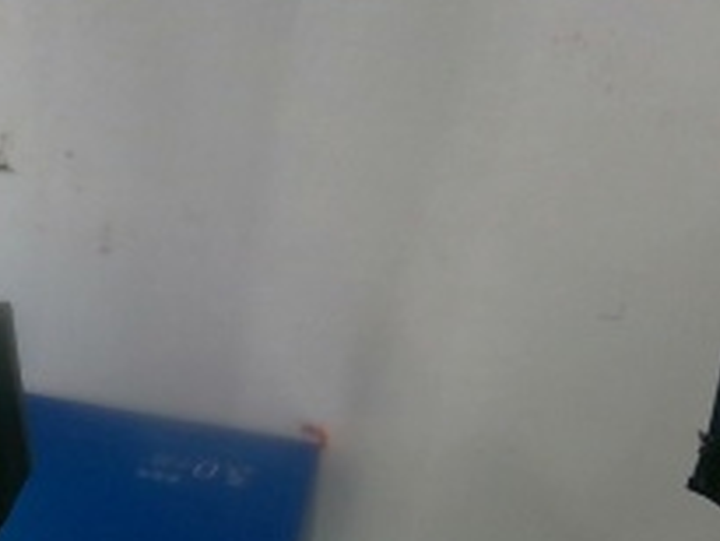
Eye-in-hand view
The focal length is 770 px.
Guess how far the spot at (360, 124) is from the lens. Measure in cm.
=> 22.7 centimeters
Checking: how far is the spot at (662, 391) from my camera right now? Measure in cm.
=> 24.6 centimeters
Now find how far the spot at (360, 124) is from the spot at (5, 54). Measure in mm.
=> 110 millimeters
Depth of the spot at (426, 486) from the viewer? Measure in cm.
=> 26.1 centimeters
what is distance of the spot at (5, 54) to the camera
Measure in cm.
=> 22.6 centimeters
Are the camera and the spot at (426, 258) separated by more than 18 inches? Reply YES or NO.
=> NO
